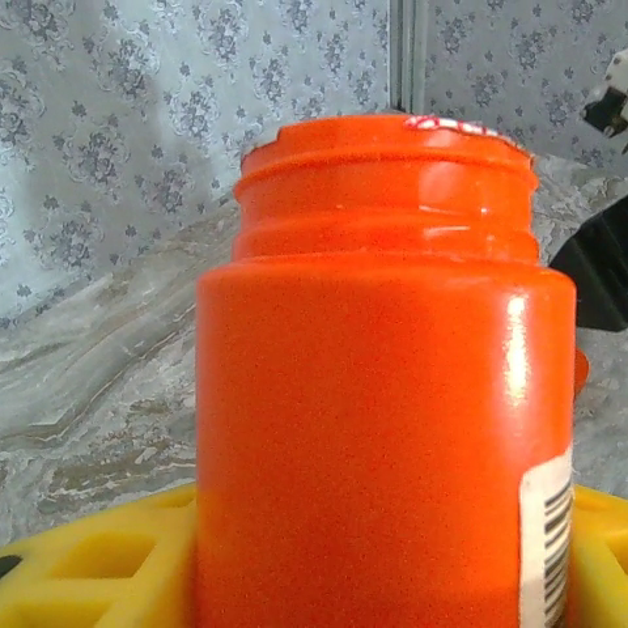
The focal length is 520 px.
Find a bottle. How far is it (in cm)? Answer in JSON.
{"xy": [387, 330], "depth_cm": 5.2}
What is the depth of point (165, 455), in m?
0.366
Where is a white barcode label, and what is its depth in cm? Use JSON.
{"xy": [547, 483], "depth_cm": 5.8}
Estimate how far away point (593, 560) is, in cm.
6.1
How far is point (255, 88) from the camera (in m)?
0.598
